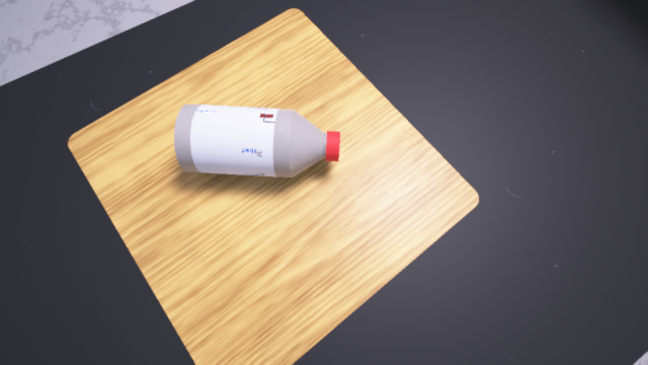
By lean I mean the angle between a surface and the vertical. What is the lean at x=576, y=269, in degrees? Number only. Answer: 90
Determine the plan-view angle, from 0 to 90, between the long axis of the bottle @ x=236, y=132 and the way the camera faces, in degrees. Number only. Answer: 89
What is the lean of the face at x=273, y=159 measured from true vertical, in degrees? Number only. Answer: 37
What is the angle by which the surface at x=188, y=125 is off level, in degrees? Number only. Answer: 4
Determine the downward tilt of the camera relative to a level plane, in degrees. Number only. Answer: 71
